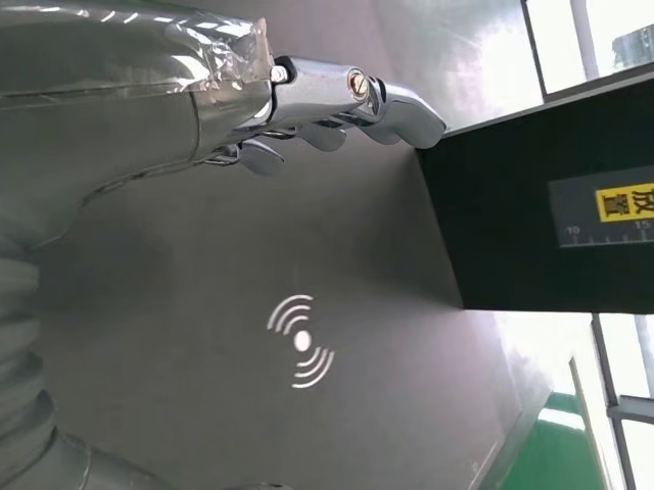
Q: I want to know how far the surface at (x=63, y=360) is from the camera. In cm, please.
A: 16.5 cm.
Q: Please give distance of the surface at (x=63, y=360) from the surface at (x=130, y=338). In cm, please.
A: 2.6 cm.
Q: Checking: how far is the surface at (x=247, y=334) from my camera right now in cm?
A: 23.0 cm.
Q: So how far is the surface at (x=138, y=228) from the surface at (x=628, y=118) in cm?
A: 26.3 cm.
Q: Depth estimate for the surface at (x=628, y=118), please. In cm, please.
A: 24.2 cm.
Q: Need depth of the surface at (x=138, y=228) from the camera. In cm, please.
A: 19.1 cm.
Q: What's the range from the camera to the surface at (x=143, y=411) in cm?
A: 18.6 cm.
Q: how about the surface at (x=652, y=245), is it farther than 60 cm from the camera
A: No.
